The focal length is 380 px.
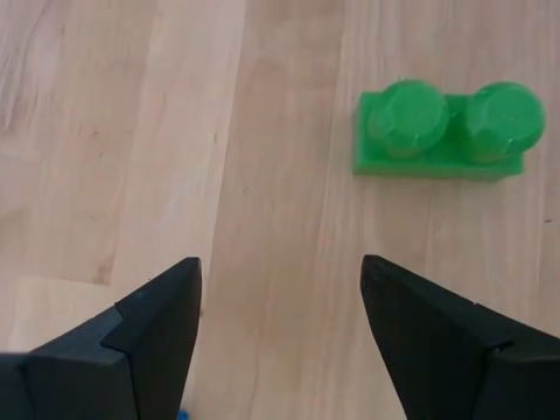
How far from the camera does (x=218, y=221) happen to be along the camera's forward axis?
17.2 centimetres

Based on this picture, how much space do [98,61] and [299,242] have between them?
135mm

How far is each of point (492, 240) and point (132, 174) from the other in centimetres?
16.4

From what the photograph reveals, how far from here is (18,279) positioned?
171 millimetres

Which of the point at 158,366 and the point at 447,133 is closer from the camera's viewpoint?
the point at 158,366

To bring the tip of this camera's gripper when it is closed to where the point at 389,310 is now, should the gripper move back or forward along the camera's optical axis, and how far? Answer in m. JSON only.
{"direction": "back", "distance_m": 0.018}

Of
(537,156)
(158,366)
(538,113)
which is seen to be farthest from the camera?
(537,156)

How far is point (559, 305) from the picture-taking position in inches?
6.46

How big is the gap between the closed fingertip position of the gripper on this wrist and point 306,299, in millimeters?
61

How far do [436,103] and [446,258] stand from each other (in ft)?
0.220

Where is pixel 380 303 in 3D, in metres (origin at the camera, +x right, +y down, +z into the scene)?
(0.025, 0.023, 0.095)

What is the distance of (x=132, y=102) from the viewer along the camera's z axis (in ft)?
0.591

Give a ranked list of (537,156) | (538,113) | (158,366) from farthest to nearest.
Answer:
(537,156), (538,113), (158,366)

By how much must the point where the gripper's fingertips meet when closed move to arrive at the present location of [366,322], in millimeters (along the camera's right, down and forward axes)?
(37, 28, 55)

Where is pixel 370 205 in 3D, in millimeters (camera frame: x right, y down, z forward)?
(39, -2, 171)

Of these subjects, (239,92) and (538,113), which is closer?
(538,113)

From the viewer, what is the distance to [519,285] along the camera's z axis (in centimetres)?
16.5

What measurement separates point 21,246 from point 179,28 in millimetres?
133

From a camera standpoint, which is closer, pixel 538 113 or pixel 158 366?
pixel 158 366

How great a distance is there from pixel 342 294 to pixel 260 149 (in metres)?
0.074

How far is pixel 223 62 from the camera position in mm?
181

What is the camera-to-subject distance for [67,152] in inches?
7.01

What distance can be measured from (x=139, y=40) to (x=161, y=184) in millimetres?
75

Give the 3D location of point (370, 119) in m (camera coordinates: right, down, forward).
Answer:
(0.034, -0.034, 0.146)

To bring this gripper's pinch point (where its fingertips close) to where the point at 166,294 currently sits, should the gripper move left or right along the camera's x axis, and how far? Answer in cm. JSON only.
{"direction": "left", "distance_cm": 2.4}

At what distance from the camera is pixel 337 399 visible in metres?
0.161

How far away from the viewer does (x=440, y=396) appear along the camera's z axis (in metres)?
0.073
